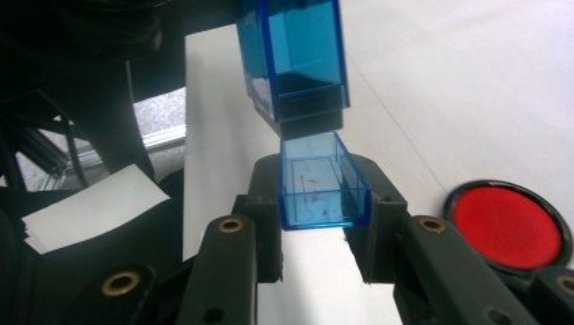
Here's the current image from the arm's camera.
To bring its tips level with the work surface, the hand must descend 104 millimetres.
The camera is 194 millimetres above the work surface.
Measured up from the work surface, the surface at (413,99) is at 0 millimetres.
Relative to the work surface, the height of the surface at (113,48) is 64 millimetres.
